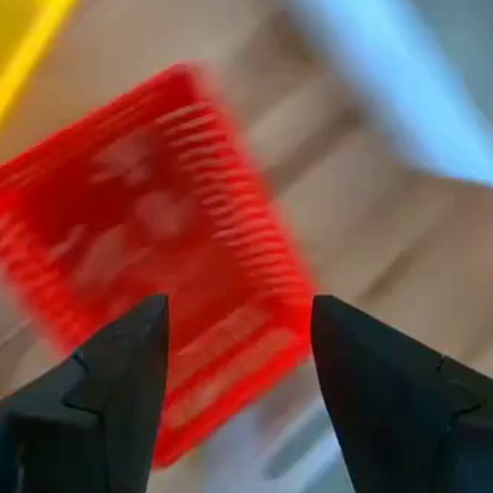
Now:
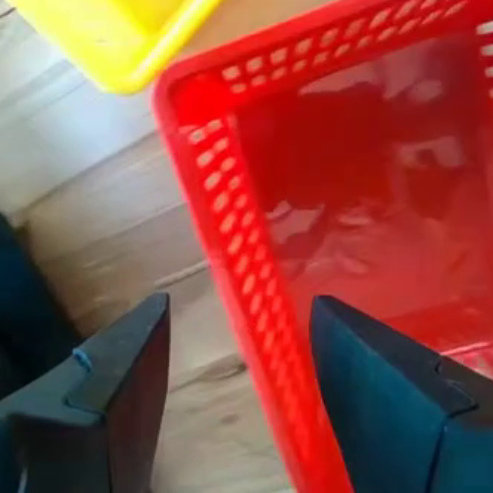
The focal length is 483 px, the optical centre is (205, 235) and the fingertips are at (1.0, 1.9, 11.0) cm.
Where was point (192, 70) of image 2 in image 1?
out of view
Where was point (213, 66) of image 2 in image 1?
out of view
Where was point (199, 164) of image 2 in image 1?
[3, 249]
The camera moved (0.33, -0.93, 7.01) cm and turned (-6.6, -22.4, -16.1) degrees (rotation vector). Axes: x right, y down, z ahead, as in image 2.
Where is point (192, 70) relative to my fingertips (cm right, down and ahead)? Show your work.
Same point in image 1: out of view, so can't triangulate
Depth by eye ~ 12.4 cm
Right of the camera = (x - centre x) * depth / focal length = (192 - 205) * 12.4 / 483 = -0.3 cm
Down from the camera = (y - centre y) * depth / focal length = (70 - 235) * 12.4 / 483 = -4.2 cm
Offset = (right, down, depth) - fingertips = (-0.3, -4.2, 12.4) - (1.0, 1.9, 11.0) = (-1.3, -6.1, 1.4) cm
If I closed now, would that point be between the fingertips? no
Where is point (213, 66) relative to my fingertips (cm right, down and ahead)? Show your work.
Same point in image 1: out of view, so can't triangulate
Depth by eye ~ 12.5 cm
Right of the camera = (x - centre x) * depth / focal length = (213 - 205) * 12.5 / 483 = 0.2 cm
Down from the camera = (y - centre y) * depth / focal length = (66 - 235) * 12.5 / 483 = -4.4 cm
Offset = (right, down, depth) - fingertips = (0.2, -4.4, 12.5) - (1.0, 1.9, 11.0) = (-0.8, -6.3, 1.5) cm
If I closed now, would that point be between the fingertips? no
